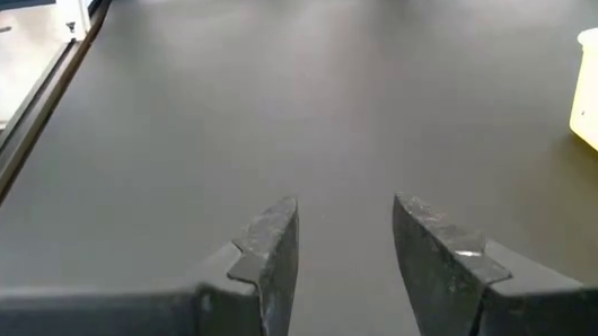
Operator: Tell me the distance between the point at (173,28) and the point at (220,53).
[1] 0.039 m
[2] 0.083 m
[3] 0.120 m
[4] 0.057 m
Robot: 2
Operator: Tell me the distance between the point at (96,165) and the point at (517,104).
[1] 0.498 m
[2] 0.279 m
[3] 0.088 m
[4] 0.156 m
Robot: 2
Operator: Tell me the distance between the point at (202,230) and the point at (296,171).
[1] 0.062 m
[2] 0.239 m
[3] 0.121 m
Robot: 1
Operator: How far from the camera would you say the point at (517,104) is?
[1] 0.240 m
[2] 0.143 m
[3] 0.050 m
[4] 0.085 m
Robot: 1
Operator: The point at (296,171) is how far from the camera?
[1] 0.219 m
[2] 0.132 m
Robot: 1
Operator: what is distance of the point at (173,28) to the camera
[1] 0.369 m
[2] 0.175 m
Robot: 1
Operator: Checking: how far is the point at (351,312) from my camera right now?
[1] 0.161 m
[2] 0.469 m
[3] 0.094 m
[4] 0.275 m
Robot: 1
